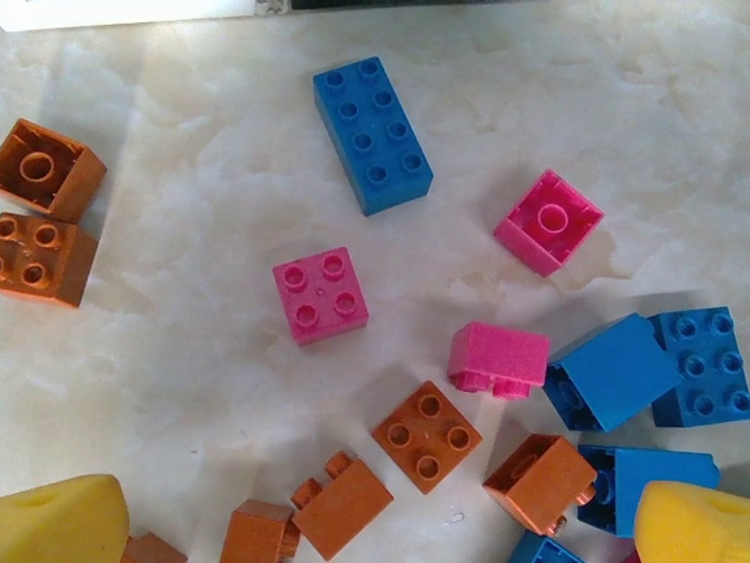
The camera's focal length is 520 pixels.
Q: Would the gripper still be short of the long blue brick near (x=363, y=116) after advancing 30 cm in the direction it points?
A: No
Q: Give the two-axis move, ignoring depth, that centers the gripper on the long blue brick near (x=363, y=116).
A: Slide 0.8 cm left and 5.3 cm up.
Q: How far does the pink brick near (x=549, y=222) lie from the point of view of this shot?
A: That's 22.1 cm.
